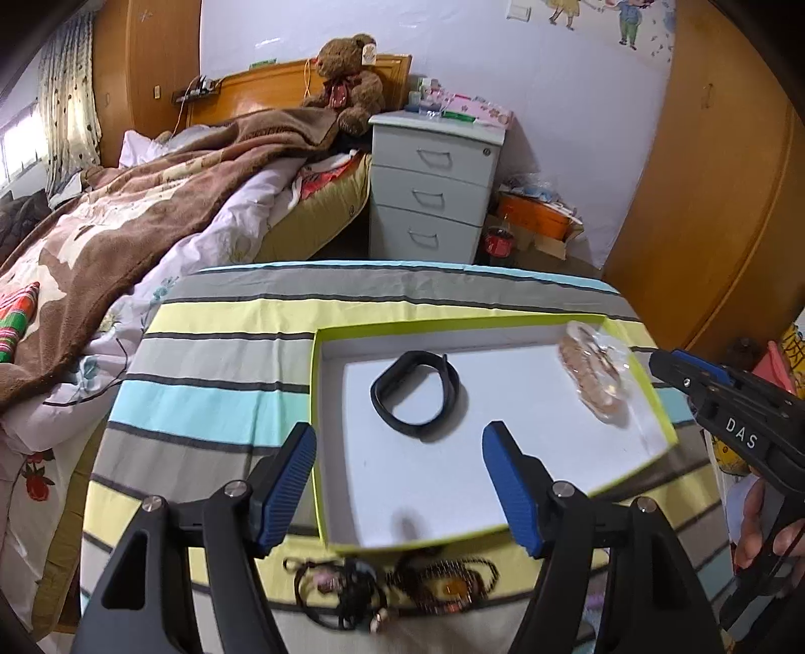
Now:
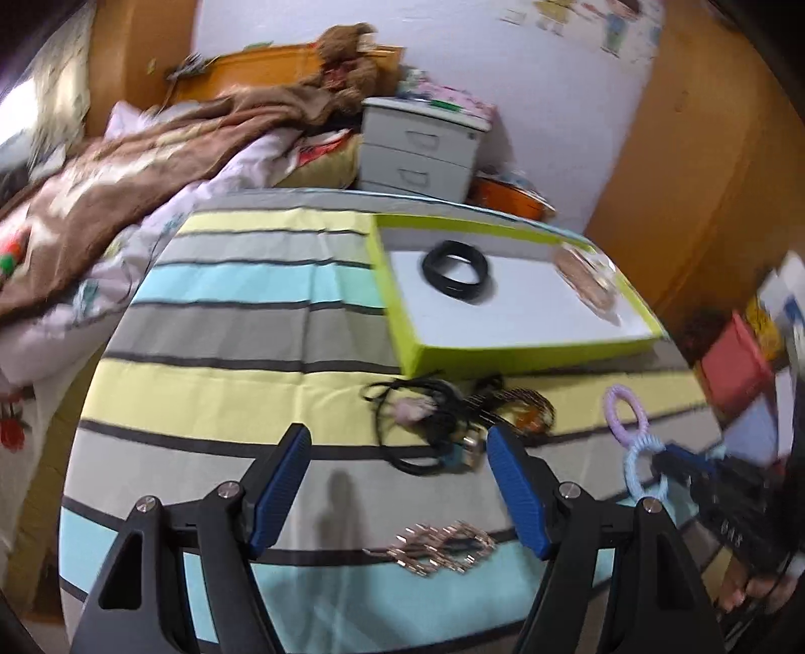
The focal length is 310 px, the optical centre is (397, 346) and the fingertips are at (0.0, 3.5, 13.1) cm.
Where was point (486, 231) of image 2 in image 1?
[464, 326]
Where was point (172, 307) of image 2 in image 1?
[139, 434]
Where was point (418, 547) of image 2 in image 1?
out of view
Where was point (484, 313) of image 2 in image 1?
[441, 456]
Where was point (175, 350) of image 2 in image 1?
[143, 486]
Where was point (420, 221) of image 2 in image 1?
[379, 328]
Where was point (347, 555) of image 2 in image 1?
out of view
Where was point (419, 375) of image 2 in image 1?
[337, 555]
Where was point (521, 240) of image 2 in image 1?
[513, 327]
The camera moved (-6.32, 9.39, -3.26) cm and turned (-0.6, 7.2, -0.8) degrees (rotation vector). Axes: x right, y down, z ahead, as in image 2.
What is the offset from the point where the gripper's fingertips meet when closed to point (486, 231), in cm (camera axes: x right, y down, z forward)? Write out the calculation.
Match in image 1: (464, 326)
Lens distortion: too large to triangulate
Depth ≈ 27.9 cm
Right of the camera ≈ 8.6 cm
Down from the camera ≈ -11.2 cm
From the fingertips = (right, down, depth) - fingertips = (8.6, -11.2, 27.9) - (0.0, 3.5, 13.1) = (8.6, -14.7, 14.8) cm
Would closing now pinch that exact spot? no
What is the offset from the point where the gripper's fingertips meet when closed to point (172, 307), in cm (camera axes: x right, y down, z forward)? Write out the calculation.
Match in image 1: (139, 434)
Lens distortion: too large to triangulate
Depth ≈ 17.9 cm
Right of the camera ≈ -16.3 cm
Down from the camera ≈ -2.8 cm
From the fingertips = (right, down, depth) - fingertips = (-16.3, -2.8, 17.9) - (0.0, 3.5, 13.1) = (-16.3, -6.3, 4.8) cm
Would closing now pinch that exact spot? no
